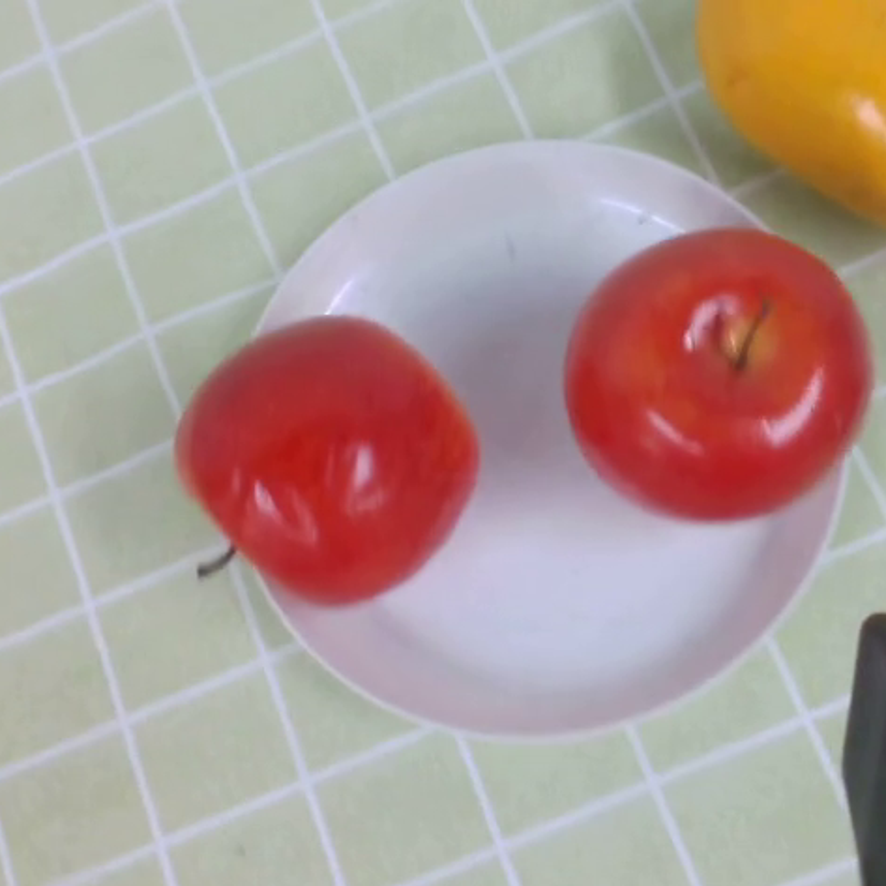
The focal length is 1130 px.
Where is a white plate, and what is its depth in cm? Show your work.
Pixel: (570, 609)
Edges: (428, 165), (619, 721)
Size in the image = √((619 − 428)² + (721 − 165)²) = 588 px
Actual size ≈ 19.1 cm
Depth = focal length × actual size / size in the image = 1130 × 19.1 / 588 = 36.7 cm
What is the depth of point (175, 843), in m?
0.34
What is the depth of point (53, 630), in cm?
37.1
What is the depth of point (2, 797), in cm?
35.7
